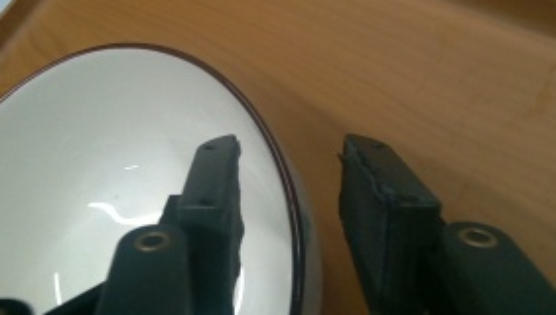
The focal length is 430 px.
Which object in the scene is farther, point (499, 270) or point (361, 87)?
point (361, 87)

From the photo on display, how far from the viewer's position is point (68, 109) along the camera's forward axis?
0.111 meters

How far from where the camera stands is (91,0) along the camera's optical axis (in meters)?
0.224

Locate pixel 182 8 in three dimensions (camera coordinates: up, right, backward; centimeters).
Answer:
(7.1, -4.6, -19.9)

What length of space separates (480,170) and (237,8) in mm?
119

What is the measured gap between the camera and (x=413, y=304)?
0.252ft

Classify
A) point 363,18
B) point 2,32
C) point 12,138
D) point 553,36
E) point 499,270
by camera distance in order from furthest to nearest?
point 2,32
point 363,18
point 553,36
point 12,138
point 499,270

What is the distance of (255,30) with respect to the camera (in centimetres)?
18.0

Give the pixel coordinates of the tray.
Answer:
(476, 75)

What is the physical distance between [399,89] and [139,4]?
5.43 inches

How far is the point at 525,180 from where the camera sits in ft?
0.420

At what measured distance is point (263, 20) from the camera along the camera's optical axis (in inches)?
7.09

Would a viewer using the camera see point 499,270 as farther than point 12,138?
No

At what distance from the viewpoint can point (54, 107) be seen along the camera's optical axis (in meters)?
0.111

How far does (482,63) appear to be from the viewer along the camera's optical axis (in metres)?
0.144

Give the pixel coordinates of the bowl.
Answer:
[64,233]

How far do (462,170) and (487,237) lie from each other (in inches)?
2.57

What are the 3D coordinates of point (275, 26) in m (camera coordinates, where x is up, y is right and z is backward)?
(0.055, -0.001, -0.177)

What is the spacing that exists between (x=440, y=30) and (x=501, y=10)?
0.019m
